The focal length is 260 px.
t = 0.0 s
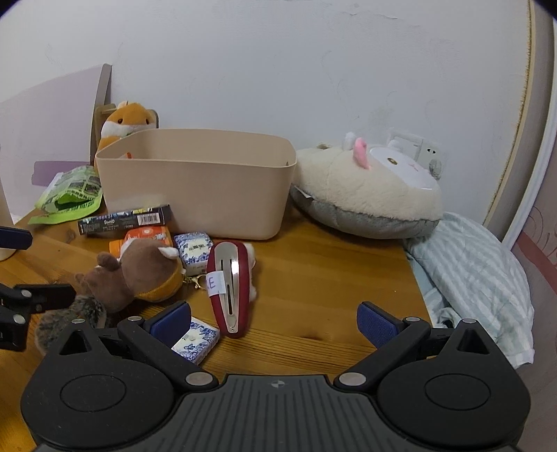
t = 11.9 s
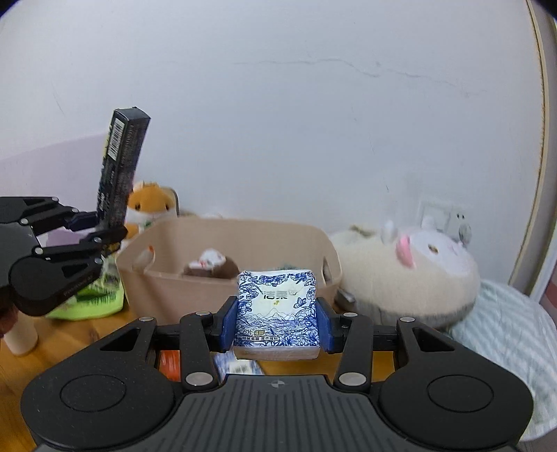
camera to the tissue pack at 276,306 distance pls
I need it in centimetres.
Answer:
13.1 cm
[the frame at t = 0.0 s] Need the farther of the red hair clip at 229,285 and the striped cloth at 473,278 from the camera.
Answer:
the striped cloth
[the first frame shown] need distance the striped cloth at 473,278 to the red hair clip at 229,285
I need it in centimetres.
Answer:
39.3 cm
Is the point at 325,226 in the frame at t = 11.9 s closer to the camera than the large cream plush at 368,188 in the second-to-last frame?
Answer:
no
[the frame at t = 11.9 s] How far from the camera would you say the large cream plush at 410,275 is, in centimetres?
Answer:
31.4 cm
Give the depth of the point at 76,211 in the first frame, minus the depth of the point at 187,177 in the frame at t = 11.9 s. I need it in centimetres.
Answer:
-24.7 cm
